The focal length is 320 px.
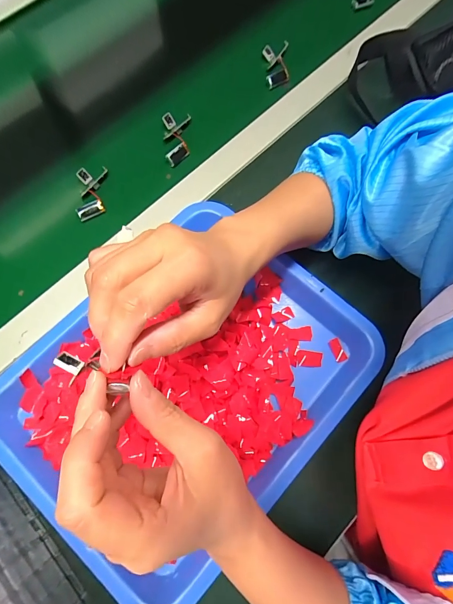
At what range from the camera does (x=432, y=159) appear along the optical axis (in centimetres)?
24.8

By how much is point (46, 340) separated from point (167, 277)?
0.706 ft

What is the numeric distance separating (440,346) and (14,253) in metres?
1.611

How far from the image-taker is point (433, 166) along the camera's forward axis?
246mm

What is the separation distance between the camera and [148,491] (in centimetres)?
17.2

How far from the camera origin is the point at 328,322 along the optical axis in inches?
13.82

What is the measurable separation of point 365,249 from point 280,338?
119 millimetres

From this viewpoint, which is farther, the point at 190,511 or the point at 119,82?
the point at 119,82

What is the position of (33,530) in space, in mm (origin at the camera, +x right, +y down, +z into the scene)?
(-171, 203, 268)

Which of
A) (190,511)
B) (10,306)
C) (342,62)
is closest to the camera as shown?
(190,511)

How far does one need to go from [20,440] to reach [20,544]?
8.6cm

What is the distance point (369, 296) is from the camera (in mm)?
368

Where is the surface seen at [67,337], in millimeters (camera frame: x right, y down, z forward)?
(-158, 37, 318)

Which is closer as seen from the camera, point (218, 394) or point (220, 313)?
point (220, 313)

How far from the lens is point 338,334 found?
0.347 metres

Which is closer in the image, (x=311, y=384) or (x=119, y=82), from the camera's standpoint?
(x=311, y=384)

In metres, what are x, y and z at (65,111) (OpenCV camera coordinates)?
(-0.594, -0.694, 1.248)

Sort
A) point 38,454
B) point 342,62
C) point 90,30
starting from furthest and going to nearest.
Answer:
point 90,30
point 342,62
point 38,454

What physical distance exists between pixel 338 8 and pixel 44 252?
136.4 cm

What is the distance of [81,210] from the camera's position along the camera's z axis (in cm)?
39.3

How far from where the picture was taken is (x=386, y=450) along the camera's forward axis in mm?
233

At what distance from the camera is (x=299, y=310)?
35.9 centimetres

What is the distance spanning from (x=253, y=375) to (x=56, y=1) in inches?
37.08
